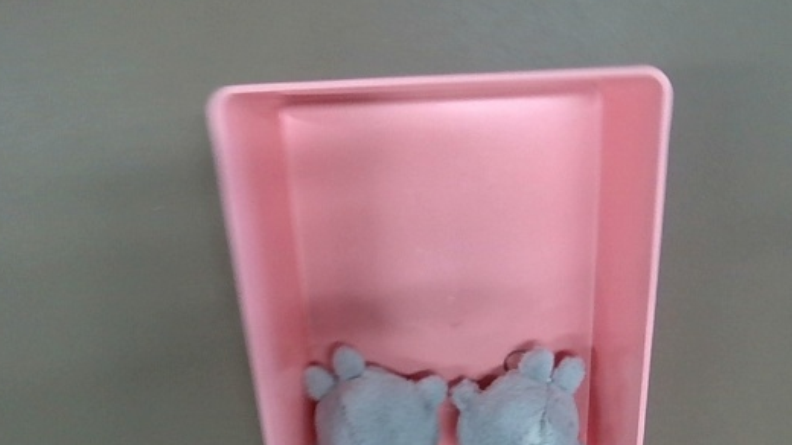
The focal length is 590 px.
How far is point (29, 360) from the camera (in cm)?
45.7
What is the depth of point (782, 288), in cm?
44.8
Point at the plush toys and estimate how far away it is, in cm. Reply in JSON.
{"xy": [517, 433], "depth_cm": 41.3}
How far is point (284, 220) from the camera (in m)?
0.41
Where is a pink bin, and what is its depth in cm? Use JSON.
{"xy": [626, 288], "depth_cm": 38.1}
